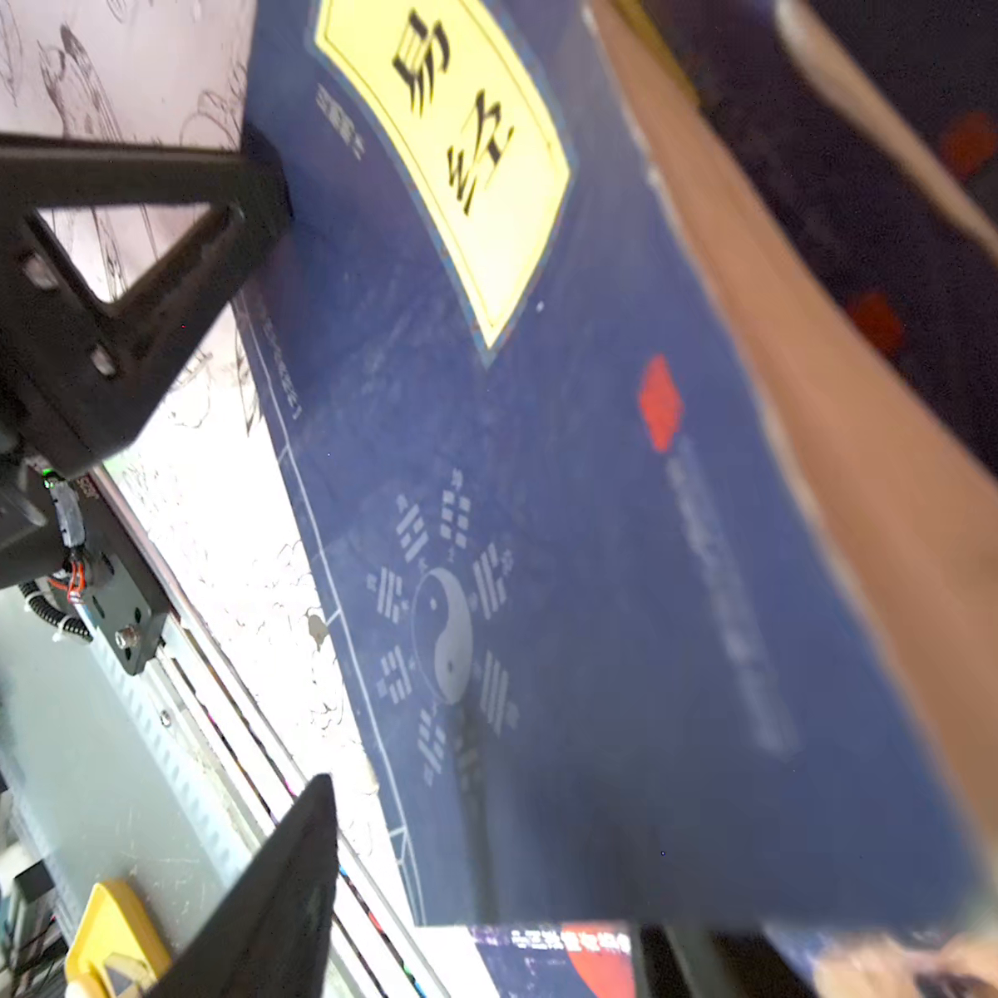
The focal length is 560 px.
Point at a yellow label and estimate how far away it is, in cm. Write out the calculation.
Location: (429, 60)
Endpoints: (409, 173), (541, 99)
Apparent span = sqrt((541 - 409)^2 + (173 - 99)^2) = 151 px
True span: about 2.6 cm
Depth = focal length * true span / apparent span = 560 * 2.6 / 151 = 9.6 cm
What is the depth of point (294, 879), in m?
0.072
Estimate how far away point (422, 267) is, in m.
0.106
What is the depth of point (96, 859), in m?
0.470
